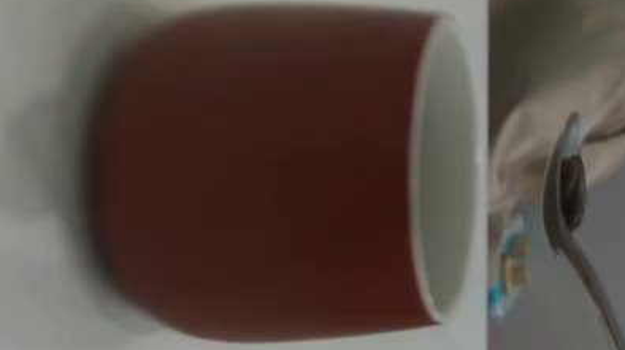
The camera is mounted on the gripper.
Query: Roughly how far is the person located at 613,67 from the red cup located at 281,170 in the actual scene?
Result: 80.8 centimetres.
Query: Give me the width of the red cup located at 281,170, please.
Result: 11.4 centimetres.
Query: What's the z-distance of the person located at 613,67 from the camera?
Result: 95.3 centimetres.
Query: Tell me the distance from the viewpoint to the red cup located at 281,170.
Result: 22.4 centimetres.
